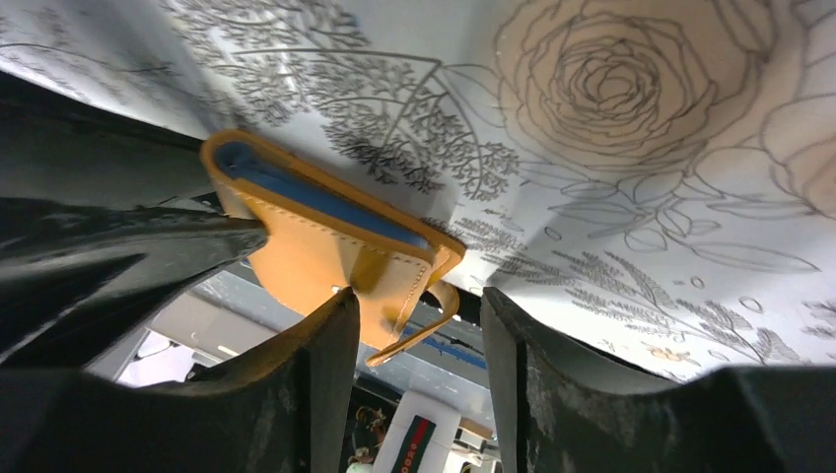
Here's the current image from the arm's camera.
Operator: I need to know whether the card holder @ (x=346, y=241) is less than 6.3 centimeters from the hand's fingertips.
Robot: Yes.
